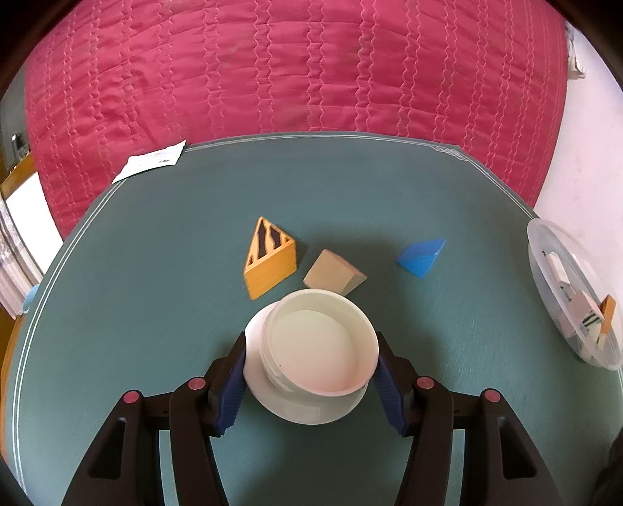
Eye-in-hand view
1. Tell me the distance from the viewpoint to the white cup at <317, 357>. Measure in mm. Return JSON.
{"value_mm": 90}
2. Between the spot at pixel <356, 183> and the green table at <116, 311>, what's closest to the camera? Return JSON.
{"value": "green table at <116, 311>"}
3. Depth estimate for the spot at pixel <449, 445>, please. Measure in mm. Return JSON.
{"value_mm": 43}
